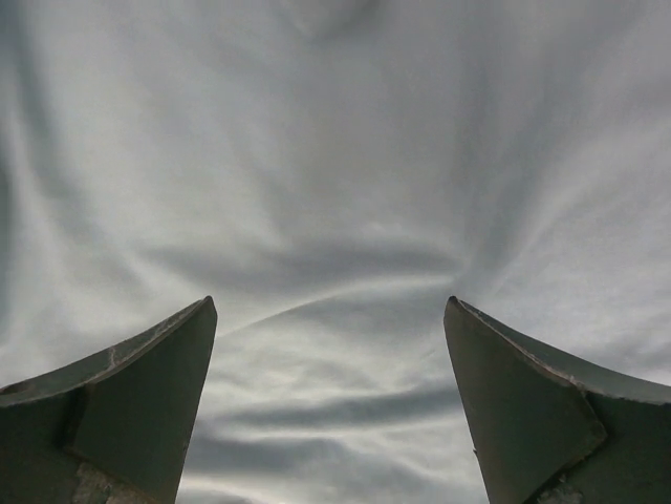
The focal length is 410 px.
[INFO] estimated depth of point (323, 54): 15 cm
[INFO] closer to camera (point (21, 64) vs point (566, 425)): point (566, 425)
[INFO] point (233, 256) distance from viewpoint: 20 cm
